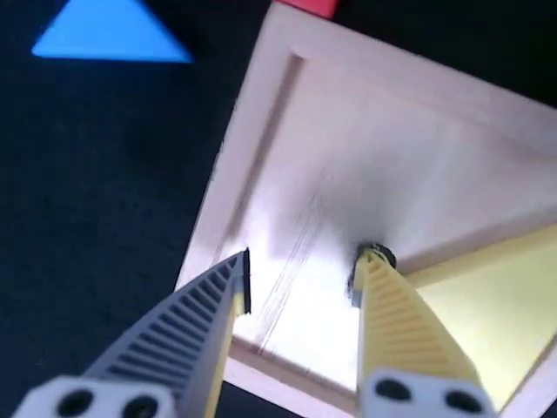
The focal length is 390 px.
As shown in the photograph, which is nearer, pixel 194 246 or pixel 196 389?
pixel 196 389

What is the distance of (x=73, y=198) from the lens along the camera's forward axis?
0.159 m

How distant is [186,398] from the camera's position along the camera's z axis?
7.5 centimetres

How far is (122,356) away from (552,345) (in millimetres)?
132

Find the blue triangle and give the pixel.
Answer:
(109, 30)

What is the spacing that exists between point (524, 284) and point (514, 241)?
14 millimetres

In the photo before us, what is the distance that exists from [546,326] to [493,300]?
0.018 meters

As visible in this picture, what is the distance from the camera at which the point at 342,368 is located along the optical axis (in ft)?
0.506

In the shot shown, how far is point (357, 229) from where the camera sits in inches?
5.42

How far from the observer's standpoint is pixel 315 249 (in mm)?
143

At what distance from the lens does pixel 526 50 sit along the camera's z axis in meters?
0.115

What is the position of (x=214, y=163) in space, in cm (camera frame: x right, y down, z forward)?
(-2.0, -1.5, 14.3)

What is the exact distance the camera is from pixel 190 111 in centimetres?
13.8

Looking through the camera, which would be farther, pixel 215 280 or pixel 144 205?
pixel 144 205

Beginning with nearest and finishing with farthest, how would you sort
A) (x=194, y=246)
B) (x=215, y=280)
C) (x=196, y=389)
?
1. (x=196, y=389)
2. (x=215, y=280)
3. (x=194, y=246)

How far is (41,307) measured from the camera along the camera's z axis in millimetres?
181

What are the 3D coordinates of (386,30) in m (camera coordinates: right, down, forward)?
(0.035, -0.052, 0.119)

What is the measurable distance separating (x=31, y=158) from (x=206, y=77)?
81 mm
